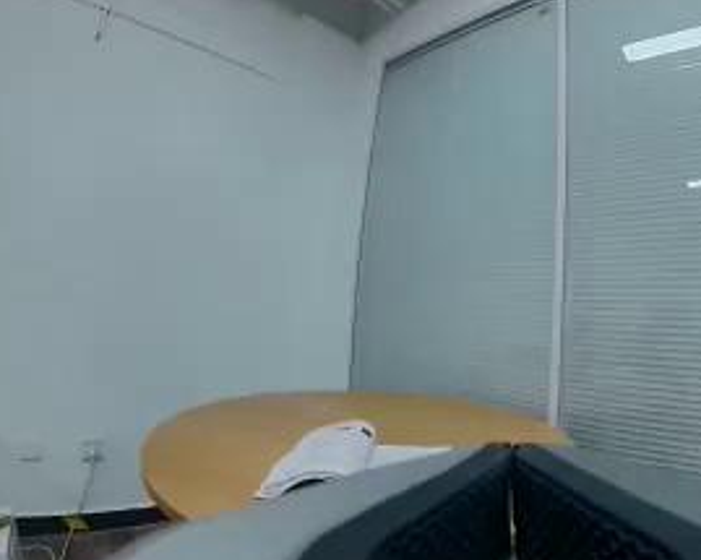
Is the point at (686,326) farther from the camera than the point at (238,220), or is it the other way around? the point at (238,220)
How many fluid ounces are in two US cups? Two US cups hold 16 US fluid ounces.
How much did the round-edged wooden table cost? Can't tell from a photo.
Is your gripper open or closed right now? It looks closed.
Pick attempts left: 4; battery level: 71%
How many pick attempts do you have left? I have 4 pick attempts left.
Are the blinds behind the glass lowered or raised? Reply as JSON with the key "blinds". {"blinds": "lowered"}
